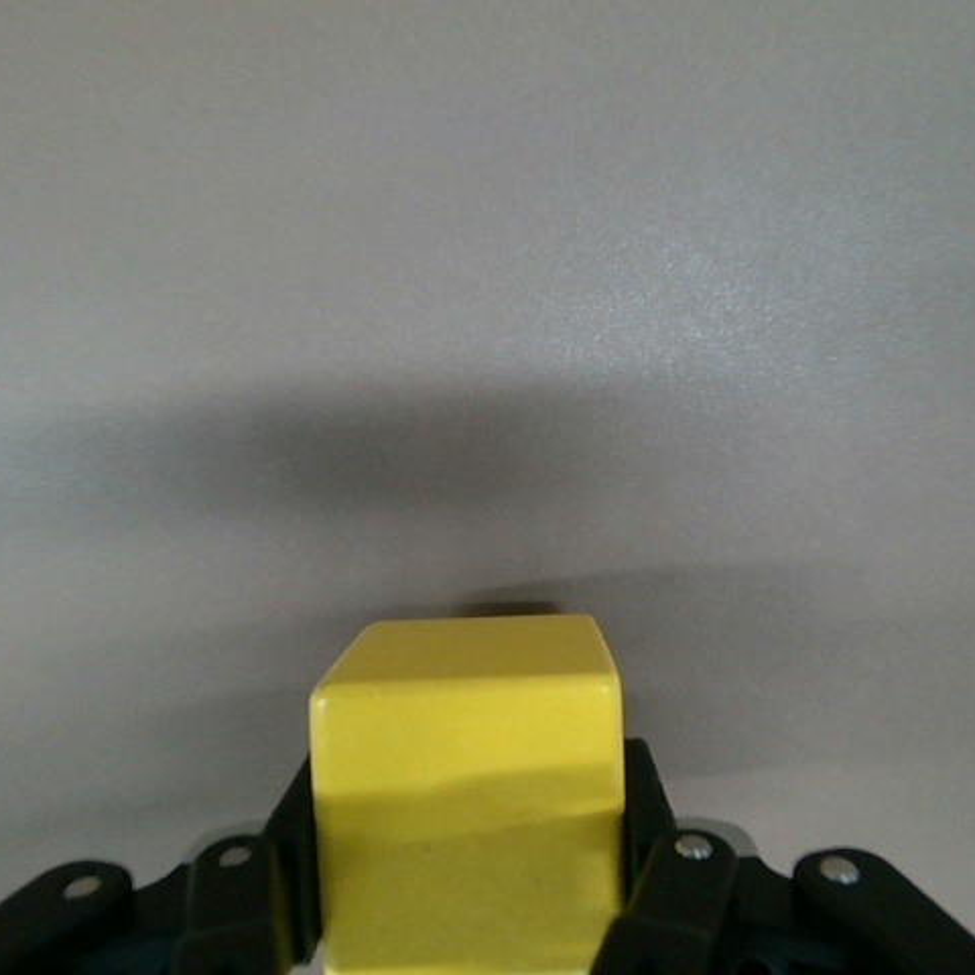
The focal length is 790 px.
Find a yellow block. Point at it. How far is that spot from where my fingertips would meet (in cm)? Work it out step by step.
Where the fingertips would meet: at (481, 776), depth ≈ 16.4 cm
Yellow block: at (468, 736), depth ≈ 12.4 cm
Forward = object depth - fingertip depth = 12.4 - 16.4 = -4.0 cm
Right of the fingertips ≈ 0.1 cm
Down from the fingertips ≈ -2.1 cm
Distance = sqrt(forward^2 + right^2 + down^2) = sqrt((-4.0)^2 + 0.1^2 + (-2.1)^2) = 4.5 cm
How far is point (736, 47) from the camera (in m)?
0.17
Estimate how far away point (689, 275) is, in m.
0.17
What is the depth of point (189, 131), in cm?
16.9
